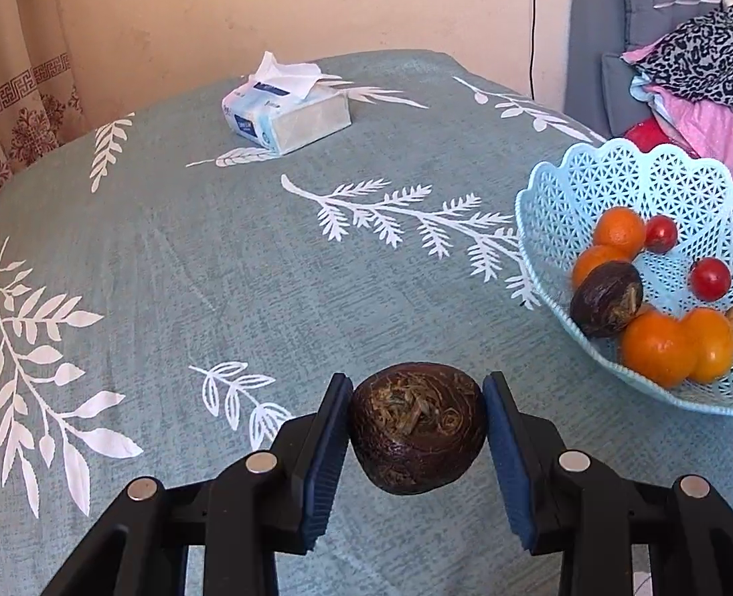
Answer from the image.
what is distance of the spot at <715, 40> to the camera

84.2 centimeters

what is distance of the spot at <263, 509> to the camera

7.2 centimeters

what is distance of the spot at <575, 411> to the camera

17.7 centimeters

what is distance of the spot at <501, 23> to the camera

113.9 centimeters

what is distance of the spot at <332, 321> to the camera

23.8 centimeters

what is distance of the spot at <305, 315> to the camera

24.3 centimeters

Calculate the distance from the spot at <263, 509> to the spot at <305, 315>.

17.5 centimeters

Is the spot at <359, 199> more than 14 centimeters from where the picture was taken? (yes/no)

yes

